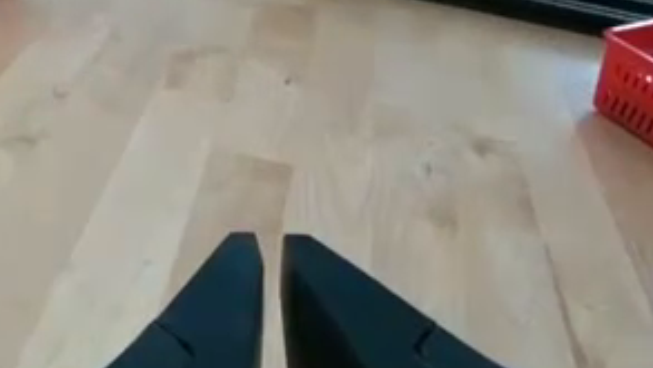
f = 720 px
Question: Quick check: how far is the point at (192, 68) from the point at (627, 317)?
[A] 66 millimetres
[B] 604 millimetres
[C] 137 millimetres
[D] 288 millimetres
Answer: [D]

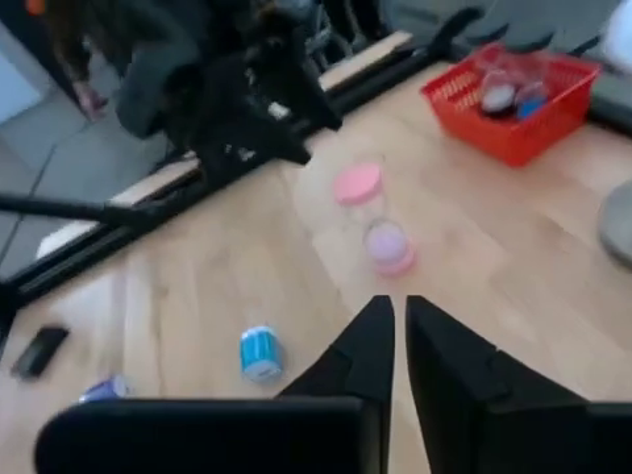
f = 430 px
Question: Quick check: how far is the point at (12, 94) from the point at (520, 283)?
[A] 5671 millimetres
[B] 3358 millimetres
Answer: [A]

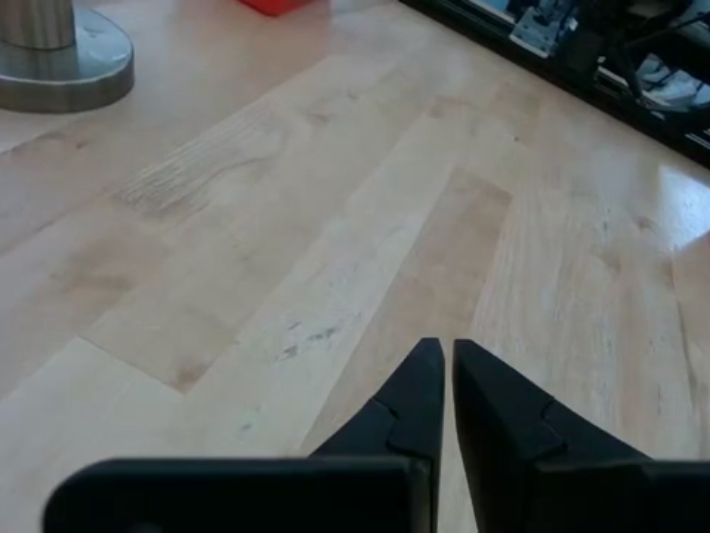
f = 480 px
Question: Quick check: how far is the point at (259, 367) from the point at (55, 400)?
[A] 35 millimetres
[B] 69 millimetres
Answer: [B]

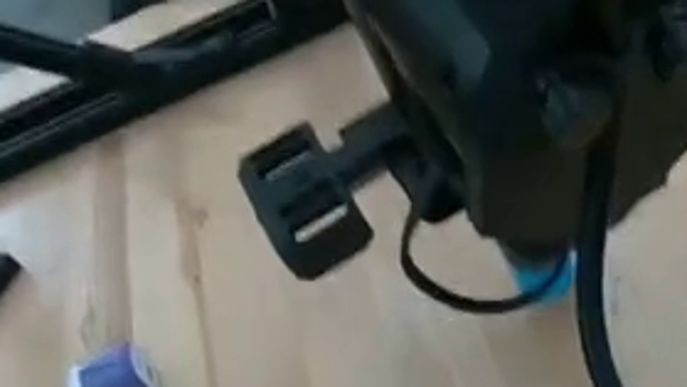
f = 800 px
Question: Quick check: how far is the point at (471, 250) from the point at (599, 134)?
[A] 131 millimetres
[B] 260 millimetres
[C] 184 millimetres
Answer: [B]

